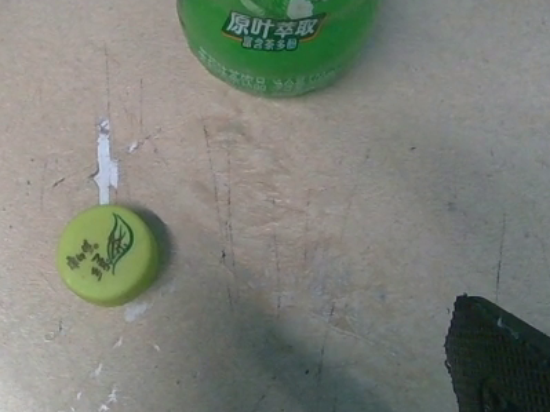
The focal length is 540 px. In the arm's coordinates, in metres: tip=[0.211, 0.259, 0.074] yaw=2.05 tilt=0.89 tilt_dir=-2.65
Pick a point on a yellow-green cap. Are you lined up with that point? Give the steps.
Yellow-green cap: pixel (110, 255)
Going straight down, the gripper lands at: (223, 348)
Gap right in the image: about -0.033 m
Gap up in the image: about 0.025 m
Image right, in the arm's axes = (cos(yaw), sin(yaw)) = (cos(2.05), sin(2.05)) = (-0.461, 0.887)
Image up, in the arm's axes = (-sin(yaw), cos(yaw)) = (-0.887, -0.461)
Move = gap right * image right + gap up * image up = -0.033 * (-0.461, 0.887) + 0.025 * (-0.887, -0.461) = (-0.007, -0.041) m
Target = tip + move = (0.211, 0.259) + (-0.007, -0.041) = (0.204, 0.218) m
Length of the move = sqrt((-0.007)^2 + (-0.041)^2) = 0.042 m
Lined up (within 0.02 m)? 0.042 >= 0.02, so no
